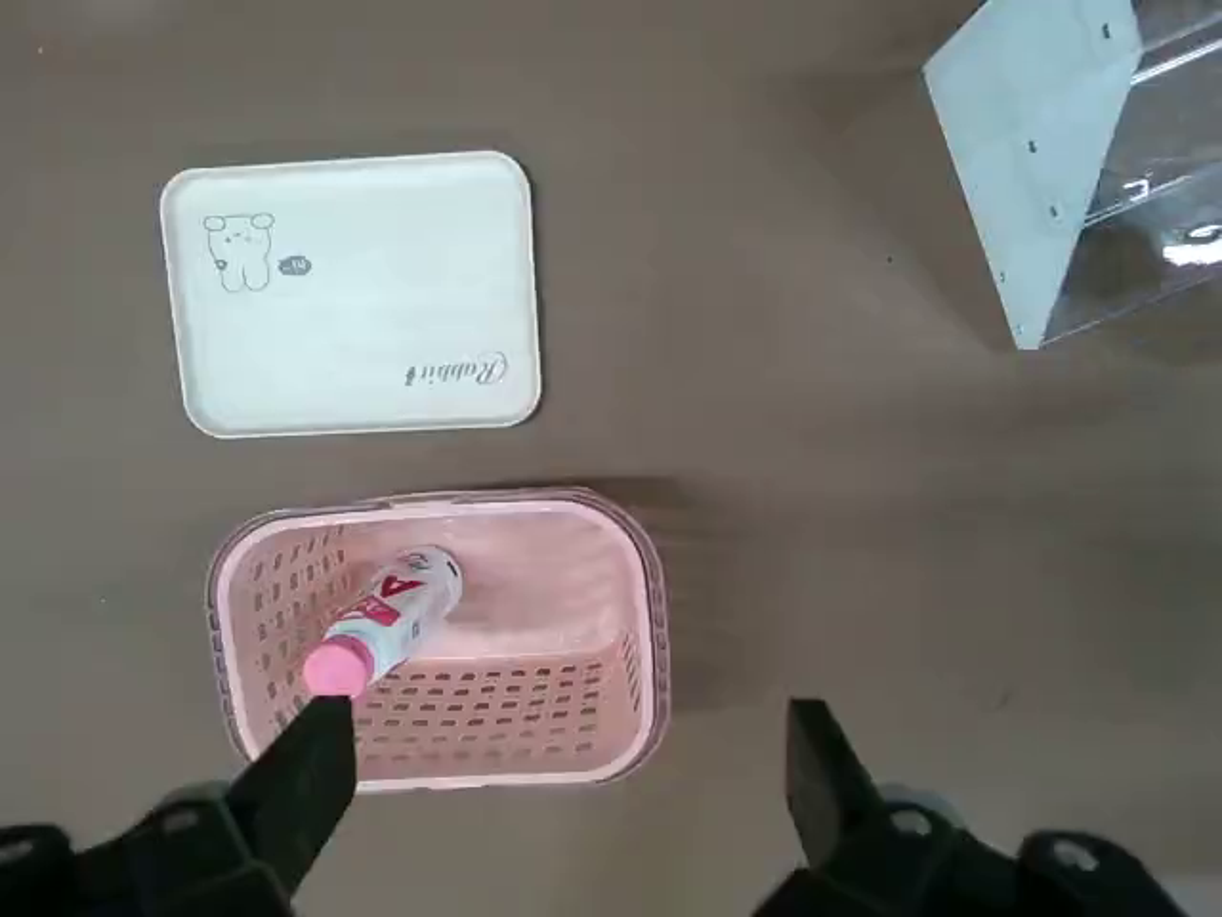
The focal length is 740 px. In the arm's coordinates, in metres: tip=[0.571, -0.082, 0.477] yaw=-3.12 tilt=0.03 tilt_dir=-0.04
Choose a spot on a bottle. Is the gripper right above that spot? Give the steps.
Bottle: pixel (413, 593)
Where the gripper would land: (628, 458)
Gap right in the image ~ -0.156 m
Gap up in the image ~ -0.088 m
Image right, in the arm's axes = (cos(yaw), sin(yaw)) = (cos(-3.12), sin(-3.12)) = (-1.000, -0.022)
Image up, in the arm's axes = (-sin(yaw), cos(yaw)) = (0.022, -1.000)
Move = gap right * image right + gap up * image up = -0.156 * (-1.000, -0.022) + (-0.088) * (0.022, -1.000) = (0.154, 0.091) m
Goal = tip + move = (0.571, -0.082) + (0.154, 0.091) = (0.725, 0.009) m
Length of the move = sqrt(0.154**2 + 0.091**2) = 0.179 m
Lined up (within 0.02 m)? 0.179 >= 0.02, so no
